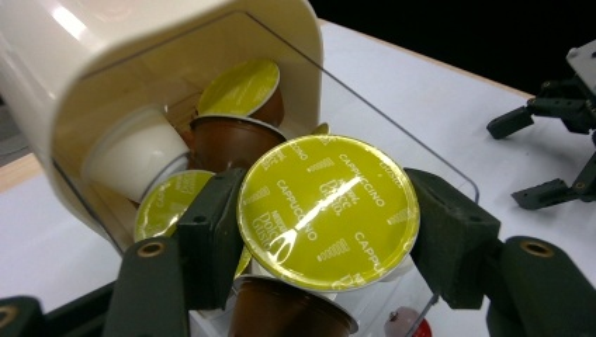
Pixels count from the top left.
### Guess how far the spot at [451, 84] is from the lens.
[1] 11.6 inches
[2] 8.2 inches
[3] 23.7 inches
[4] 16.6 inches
4

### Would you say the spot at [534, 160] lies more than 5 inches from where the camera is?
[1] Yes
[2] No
1

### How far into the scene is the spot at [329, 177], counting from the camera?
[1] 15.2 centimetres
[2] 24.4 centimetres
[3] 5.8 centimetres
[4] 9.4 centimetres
4

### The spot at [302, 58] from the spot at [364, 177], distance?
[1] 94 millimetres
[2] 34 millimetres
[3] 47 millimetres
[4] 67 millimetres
1

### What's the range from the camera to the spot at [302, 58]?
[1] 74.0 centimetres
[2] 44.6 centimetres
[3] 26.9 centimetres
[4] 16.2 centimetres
4

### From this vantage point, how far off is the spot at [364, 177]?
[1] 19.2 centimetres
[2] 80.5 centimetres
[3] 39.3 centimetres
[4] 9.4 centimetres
4

